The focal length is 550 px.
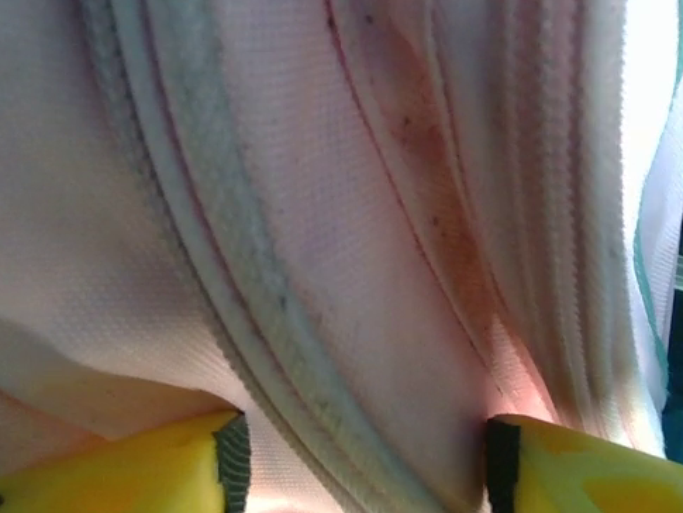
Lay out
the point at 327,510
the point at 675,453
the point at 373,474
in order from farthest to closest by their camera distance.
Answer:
the point at 675,453
the point at 327,510
the point at 373,474

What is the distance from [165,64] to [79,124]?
0.017 meters

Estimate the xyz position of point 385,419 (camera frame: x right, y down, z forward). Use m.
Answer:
(0.007, 0.026, 0.090)

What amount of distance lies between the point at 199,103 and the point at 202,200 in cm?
1.2

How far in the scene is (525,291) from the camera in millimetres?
90

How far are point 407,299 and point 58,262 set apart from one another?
0.054m

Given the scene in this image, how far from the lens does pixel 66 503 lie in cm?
6.5

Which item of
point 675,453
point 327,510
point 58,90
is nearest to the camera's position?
point 58,90

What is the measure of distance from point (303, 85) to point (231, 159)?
0.59 inches

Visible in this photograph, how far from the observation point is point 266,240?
0.074 meters

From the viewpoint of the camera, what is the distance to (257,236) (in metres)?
0.073

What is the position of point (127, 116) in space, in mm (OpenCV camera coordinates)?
(-25, -17, 65)

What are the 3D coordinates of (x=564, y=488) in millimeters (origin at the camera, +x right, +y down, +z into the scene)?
(27, 28, 65)

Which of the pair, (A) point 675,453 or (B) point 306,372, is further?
(A) point 675,453

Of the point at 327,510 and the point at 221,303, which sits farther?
the point at 327,510

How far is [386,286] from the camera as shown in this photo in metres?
0.090

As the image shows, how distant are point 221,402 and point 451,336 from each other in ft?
0.137

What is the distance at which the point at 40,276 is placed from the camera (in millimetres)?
81

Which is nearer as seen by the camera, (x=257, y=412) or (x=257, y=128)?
(x=257, y=128)

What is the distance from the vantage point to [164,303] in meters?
0.082

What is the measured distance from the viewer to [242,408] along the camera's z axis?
0.093 m

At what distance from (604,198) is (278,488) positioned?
0.268ft

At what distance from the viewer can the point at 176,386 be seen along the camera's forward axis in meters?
0.093
